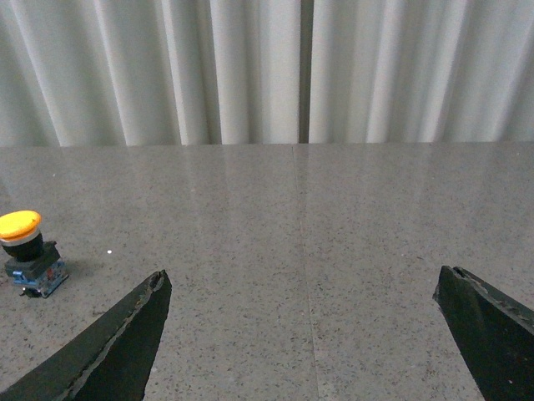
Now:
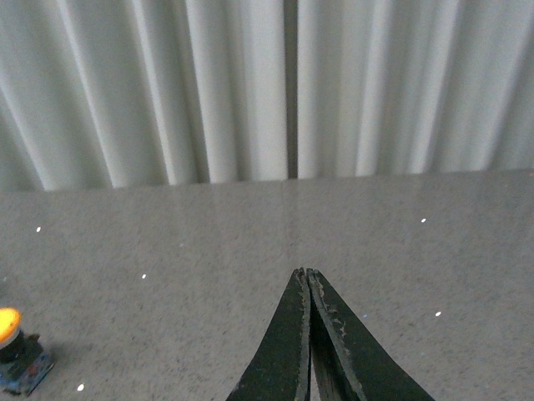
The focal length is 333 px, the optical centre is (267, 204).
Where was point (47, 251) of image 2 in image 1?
[62, 192]
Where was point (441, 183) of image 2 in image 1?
[452, 150]
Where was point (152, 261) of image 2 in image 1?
[163, 202]
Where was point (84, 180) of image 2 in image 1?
[99, 139]
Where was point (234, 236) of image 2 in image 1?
[245, 184]
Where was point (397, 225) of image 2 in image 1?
[407, 181]
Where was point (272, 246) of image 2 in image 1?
[282, 194]
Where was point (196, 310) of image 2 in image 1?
[206, 240]
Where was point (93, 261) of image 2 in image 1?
[106, 200]
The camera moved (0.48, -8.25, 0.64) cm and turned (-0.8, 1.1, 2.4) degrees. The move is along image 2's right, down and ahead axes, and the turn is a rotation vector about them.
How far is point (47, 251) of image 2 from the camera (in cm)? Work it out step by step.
In image 1: (62, 192)
Lens distortion: small
Without the rotation = (62, 192) rotated by (0.8, -1.1, -2.4) degrees = (53, 196)
Parallax in y = 196 − 251 = -55 px
Pixels from centre = 196 − 204 = -8 px
Depth = (focal length × move down − pixels from centre × move ahead) / parallax = (333 × (-8.25) − (-8) × 0.64) / (-55) = (-2747.25 − (-5.12)) / (-55) = -2742.13 / (-55) = 49.9 cm
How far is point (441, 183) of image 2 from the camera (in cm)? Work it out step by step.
In image 1: (452, 150)
Lens distortion: small
Without the rotation = (452, 150) rotated by (0.8, -1.1, -2.4) degrees = (442, 138)
Parallax in y = 138 − 183 = -45 px
Pixels from centre = 138 − 204 = -66 px
Depth = (focal length × move down − pixels from centre × move ahead) / parallax = (333 × (-8.25) − (-66) × 0.64) / (-45) = (-2747.25 − (-42.24)) / (-45) = -2705.01 / (-45) = 60.1 cm
